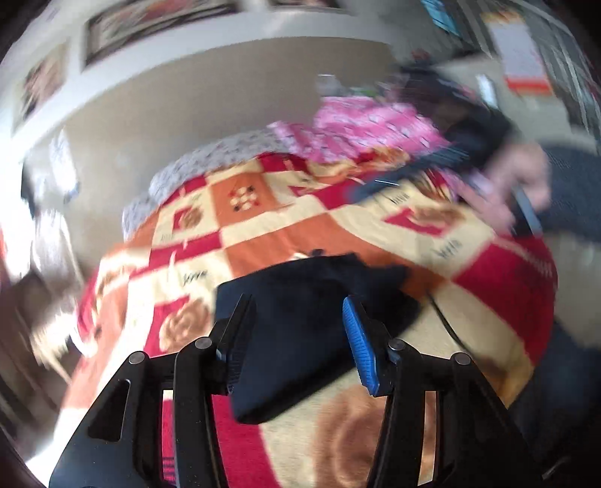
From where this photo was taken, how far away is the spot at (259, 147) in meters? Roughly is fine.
1.15 m

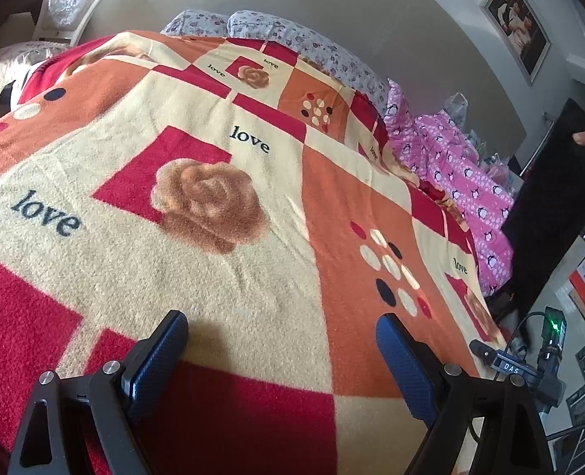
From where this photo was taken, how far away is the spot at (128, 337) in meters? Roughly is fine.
0.09 m

